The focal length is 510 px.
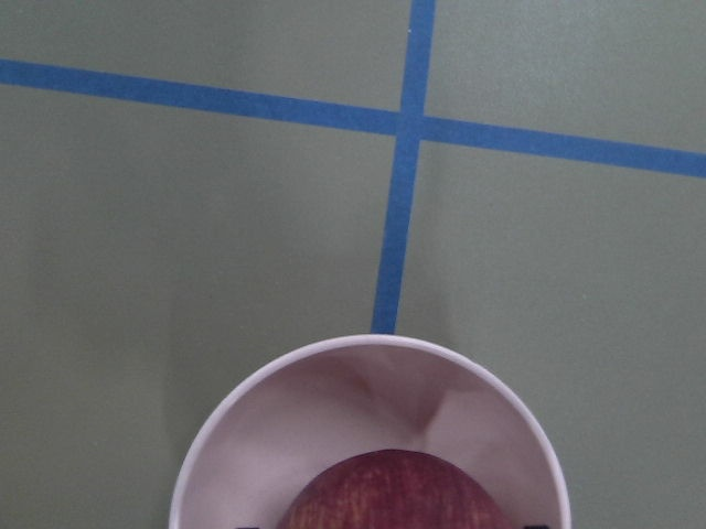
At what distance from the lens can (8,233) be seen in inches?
8.21

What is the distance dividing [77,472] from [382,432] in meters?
0.12

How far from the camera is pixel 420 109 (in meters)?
0.21

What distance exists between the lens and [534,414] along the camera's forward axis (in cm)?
21.2

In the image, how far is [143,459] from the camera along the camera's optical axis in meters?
0.21

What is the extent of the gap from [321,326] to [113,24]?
0.15 m

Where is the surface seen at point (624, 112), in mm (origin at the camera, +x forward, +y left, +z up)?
(214, -114, 64)

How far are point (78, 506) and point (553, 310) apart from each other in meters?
0.21

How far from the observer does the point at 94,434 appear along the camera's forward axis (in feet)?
0.68

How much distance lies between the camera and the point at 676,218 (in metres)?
0.21

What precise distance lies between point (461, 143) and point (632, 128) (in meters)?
0.07

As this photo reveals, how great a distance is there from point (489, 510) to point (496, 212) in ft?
0.38

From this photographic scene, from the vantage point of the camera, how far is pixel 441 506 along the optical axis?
0.15 meters

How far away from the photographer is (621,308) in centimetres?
21.3

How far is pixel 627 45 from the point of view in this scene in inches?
8.43

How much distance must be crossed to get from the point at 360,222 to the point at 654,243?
123 mm

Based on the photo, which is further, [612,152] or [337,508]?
[612,152]

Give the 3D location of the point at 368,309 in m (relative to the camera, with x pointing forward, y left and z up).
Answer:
(0.211, -0.007, -0.018)

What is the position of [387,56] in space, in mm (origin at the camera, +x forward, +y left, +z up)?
(212, -14, 87)
